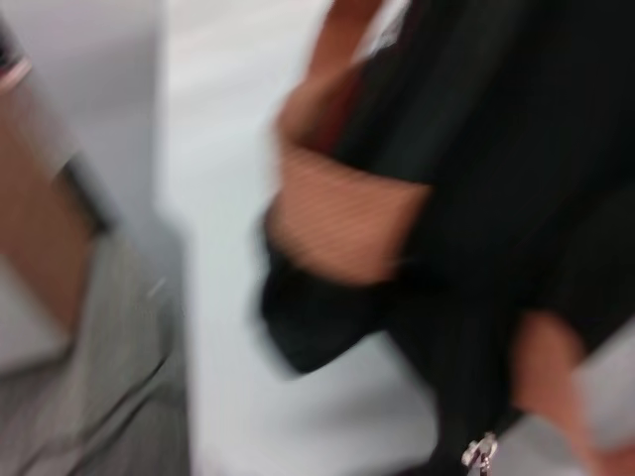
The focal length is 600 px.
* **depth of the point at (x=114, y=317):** 131 centimeters
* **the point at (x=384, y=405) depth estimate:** 33 centimeters
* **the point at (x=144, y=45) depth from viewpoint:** 80 centimeters
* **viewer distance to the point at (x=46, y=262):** 125 centimeters
